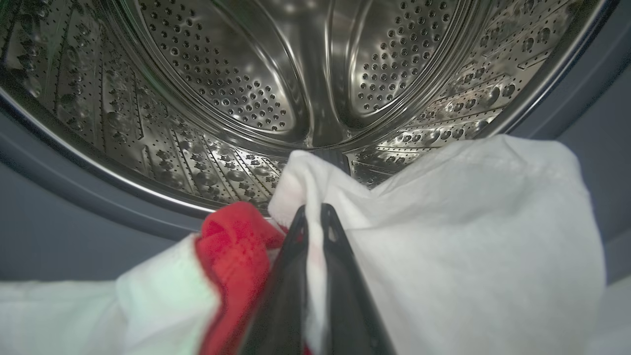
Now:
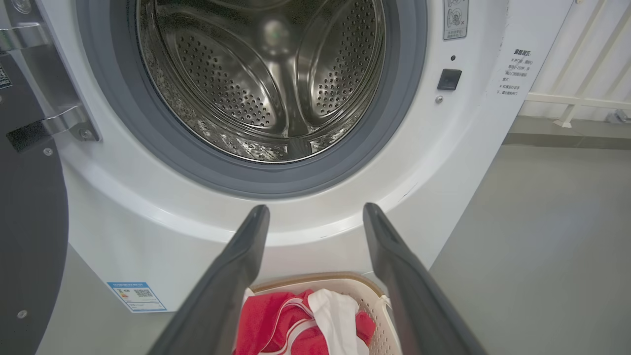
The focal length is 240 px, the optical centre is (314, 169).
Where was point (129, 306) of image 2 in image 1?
out of view
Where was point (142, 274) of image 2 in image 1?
out of view
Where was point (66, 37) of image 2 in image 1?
out of view
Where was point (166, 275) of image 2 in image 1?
out of view
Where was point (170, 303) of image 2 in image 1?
out of view
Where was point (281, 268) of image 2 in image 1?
out of view
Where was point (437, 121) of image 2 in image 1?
out of view
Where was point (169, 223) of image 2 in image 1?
out of view
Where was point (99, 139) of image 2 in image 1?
out of view
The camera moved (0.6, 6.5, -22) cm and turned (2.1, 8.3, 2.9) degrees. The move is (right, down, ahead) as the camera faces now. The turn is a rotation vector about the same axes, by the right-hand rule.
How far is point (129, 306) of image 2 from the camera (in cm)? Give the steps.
In image 1: out of view, so can't triangulate
Depth ≈ 44.7 cm
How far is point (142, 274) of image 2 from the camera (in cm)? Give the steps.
In image 1: out of view, so can't triangulate
Depth ≈ 37.8 cm
